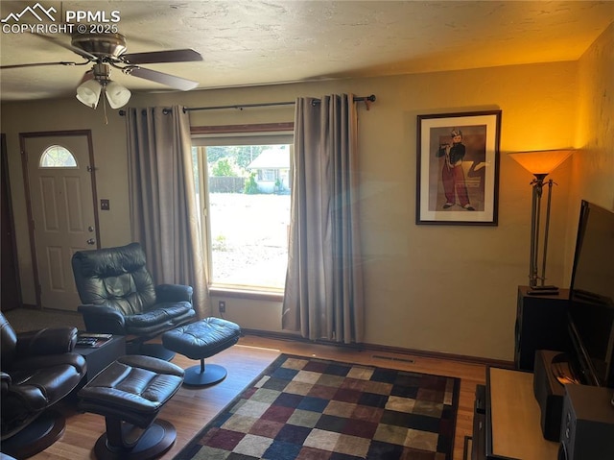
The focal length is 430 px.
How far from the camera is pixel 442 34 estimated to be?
241cm

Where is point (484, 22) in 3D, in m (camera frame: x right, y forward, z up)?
(0.91, 2.22, 1.07)

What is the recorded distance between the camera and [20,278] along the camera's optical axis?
5.01 m

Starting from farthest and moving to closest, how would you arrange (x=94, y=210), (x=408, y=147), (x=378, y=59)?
(x=94, y=210) → (x=408, y=147) → (x=378, y=59)

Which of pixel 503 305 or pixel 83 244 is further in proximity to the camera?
pixel 83 244

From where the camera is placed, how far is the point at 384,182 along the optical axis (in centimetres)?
357

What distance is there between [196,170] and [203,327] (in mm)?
1675

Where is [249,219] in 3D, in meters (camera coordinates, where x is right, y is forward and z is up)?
(-0.55, 4.16, 0.10)

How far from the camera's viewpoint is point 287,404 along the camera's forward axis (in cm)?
291

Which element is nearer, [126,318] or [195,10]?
[195,10]

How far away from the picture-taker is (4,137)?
4809mm

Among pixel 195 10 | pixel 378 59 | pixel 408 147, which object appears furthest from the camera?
pixel 408 147

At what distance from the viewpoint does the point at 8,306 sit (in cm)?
493

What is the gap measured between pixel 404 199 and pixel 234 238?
172 centimetres

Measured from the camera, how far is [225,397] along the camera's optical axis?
9.95 ft

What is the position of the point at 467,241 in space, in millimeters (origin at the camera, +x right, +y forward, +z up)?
(1269, 3395, -91)

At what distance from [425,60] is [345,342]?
2318 mm

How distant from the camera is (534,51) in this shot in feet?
9.11

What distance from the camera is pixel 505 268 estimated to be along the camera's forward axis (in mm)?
3324

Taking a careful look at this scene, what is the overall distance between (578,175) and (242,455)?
275 centimetres

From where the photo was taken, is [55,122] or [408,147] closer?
[408,147]

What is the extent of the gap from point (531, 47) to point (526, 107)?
55cm

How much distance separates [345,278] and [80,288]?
85.2 inches
